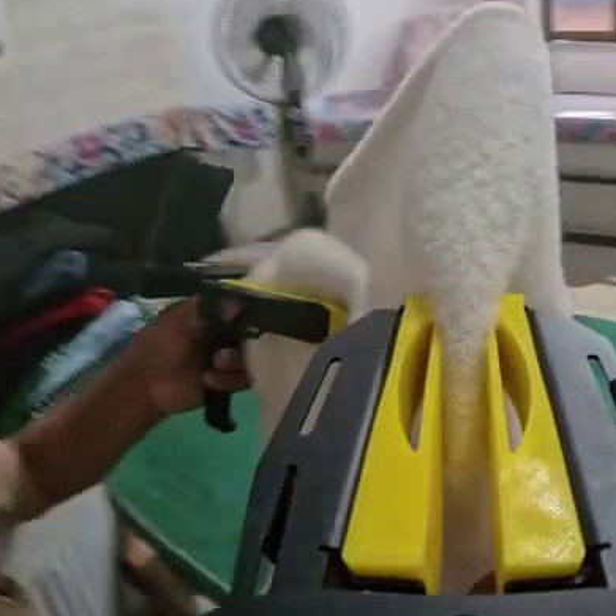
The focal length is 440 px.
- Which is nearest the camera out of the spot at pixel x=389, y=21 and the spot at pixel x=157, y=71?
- the spot at pixel x=157, y=71
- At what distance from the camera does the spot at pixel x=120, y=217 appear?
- 1.64 meters
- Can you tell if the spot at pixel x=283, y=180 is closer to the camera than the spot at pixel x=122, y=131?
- no
